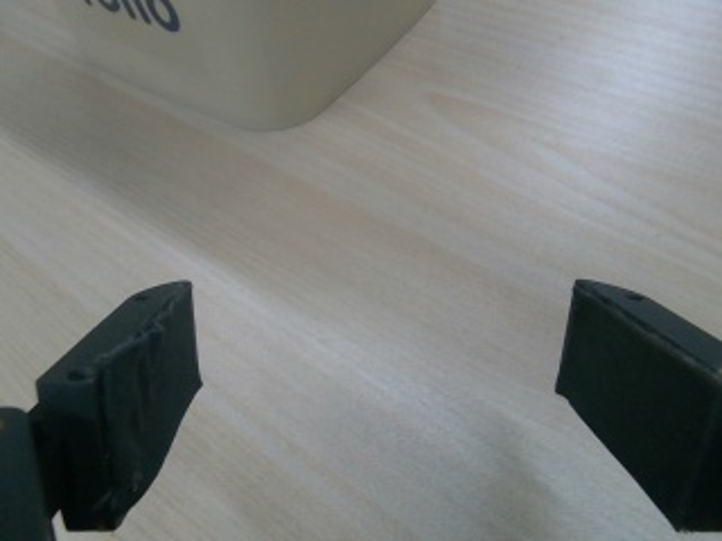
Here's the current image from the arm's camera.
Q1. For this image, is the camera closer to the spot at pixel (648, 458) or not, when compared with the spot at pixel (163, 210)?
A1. yes

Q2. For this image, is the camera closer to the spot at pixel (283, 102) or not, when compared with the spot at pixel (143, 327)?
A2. no

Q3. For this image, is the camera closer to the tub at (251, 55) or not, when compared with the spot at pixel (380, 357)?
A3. no

